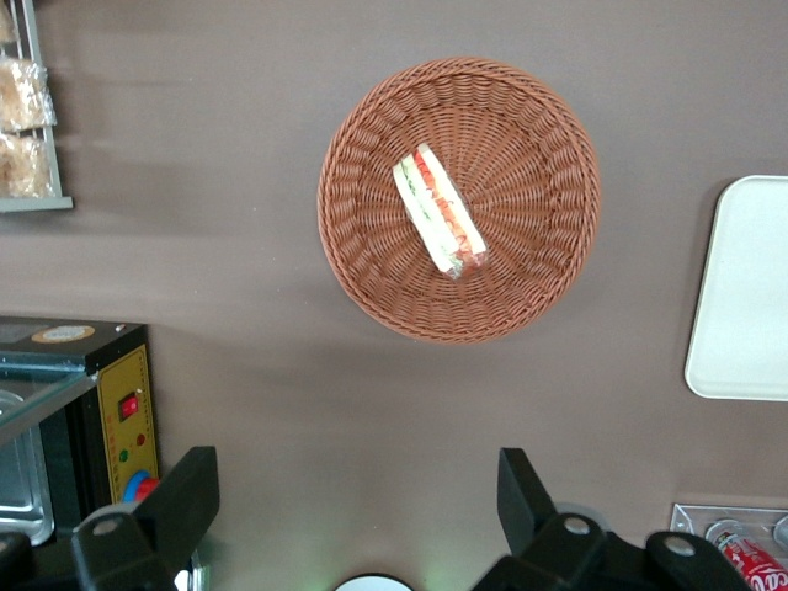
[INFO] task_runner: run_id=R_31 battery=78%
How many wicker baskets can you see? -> Just one.
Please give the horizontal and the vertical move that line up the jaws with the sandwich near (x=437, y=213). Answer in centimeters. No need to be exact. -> Right: 5cm, up: 9cm
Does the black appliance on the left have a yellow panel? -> Yes, the black appliance has a yellow panel on it.
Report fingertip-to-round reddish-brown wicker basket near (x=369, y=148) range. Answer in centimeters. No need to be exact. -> 42cm
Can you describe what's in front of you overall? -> I'm looking down at a grey-brown surface with a wrapped sandwich lying in a round woven basket. To the left are a rack of clear-wrapped food and a black and yellow appliance, and to the right are a white tray and a red can in a clear holder. My dark gripper fingers show along the bottom edge.
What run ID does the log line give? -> The run ID in the log line is R_31.
